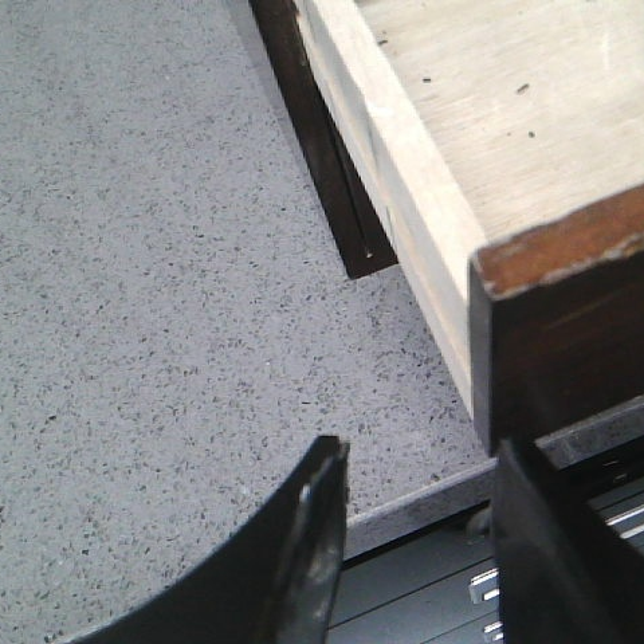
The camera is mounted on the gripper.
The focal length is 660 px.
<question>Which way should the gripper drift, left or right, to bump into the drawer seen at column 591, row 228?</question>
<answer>right</answer>
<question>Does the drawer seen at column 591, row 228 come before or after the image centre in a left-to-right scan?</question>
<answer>after</answer>
